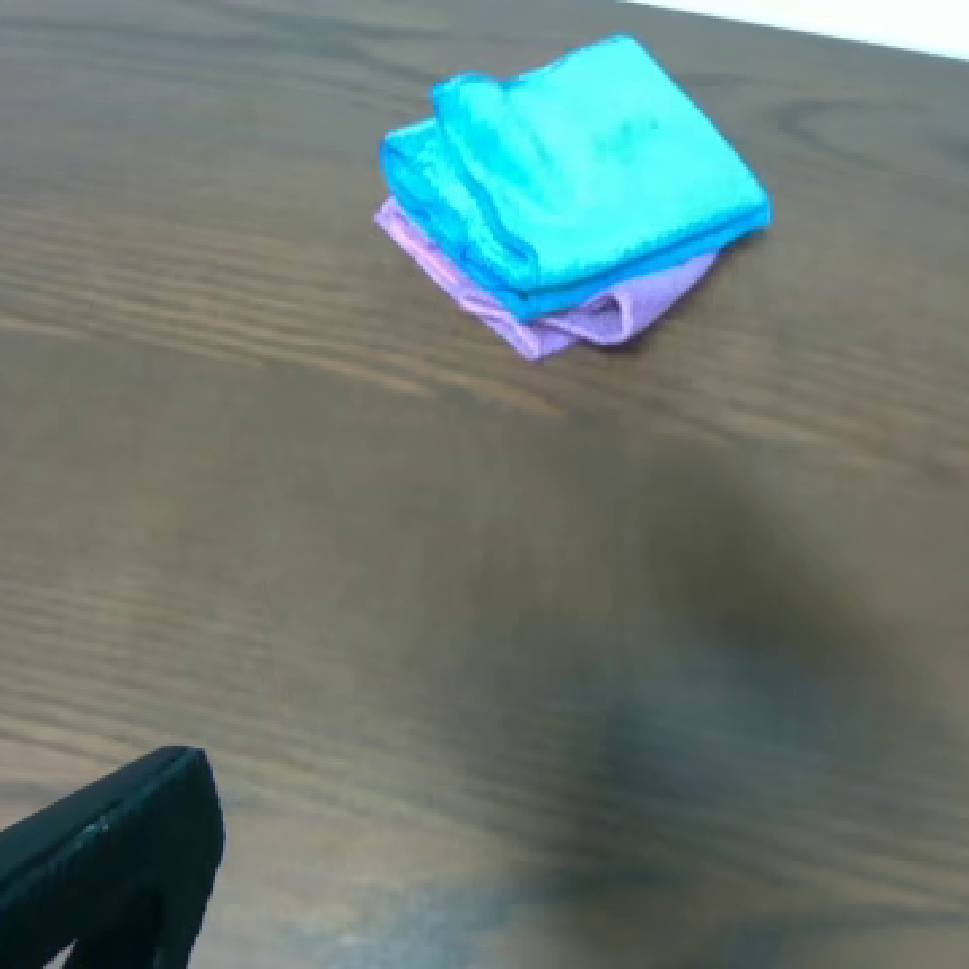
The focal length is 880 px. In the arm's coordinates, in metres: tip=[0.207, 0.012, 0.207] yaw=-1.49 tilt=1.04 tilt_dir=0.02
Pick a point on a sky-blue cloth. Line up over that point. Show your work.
Sky-blue cloth: pixel (571, 178)
Where the gripper would land: (536, 963)
Gap right in the picture ≈ -0.005 m (measured parallel to the ground, though from here the point appears right of the landing spot)
Gap up in the picture ≈ 0.302 m
Picture right, in the arm's axes = (cos(yaw), sin(yaw)) = (cos(-1.49), sin(-1.49)) = (0.081, -0.997)
Picture up, in the arm's axes = (-sin(yaw), cos(yaw)) = (0.997, 0.081)
Move = gap right × picture right + gap up × picture up = -0.005 × (0.081, -0.997) + 0.302 × (0.997, 0.081) = (0.301, 0.029) m
Goal = tip + move = (0.207, 0.012) + (0.301, 0.029) = (0.508, 0.041) m
Length of the move = √(0.301² + 0.029²) = 0.302 m
Lined up already (within 0.02 m)? 0.302 ≥ 0.02, so no
